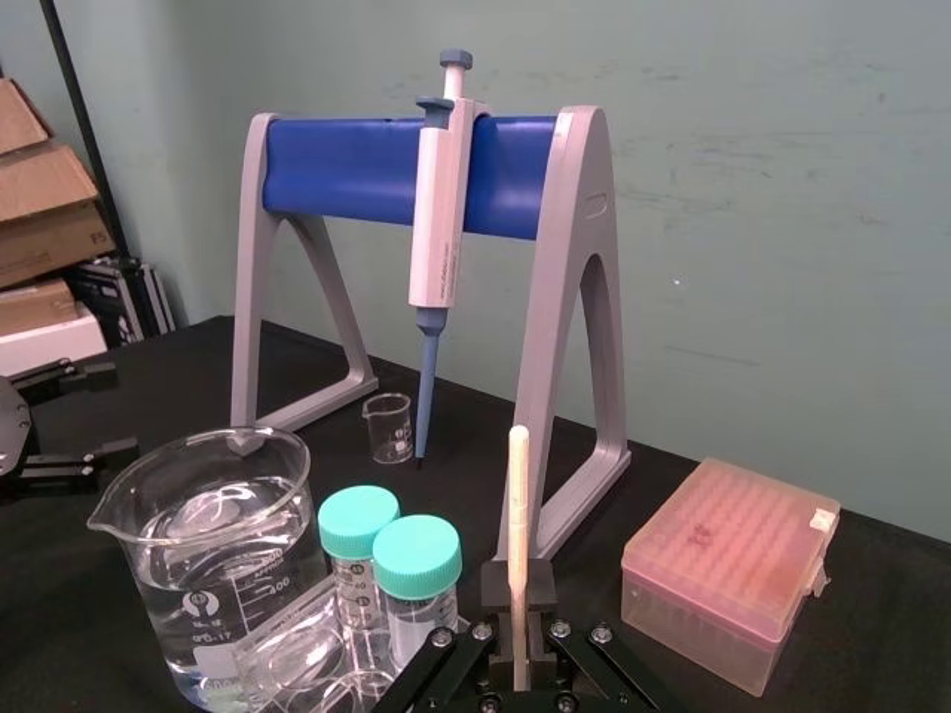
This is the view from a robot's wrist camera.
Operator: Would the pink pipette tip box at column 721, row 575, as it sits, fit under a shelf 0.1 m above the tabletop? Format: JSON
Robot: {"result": true}
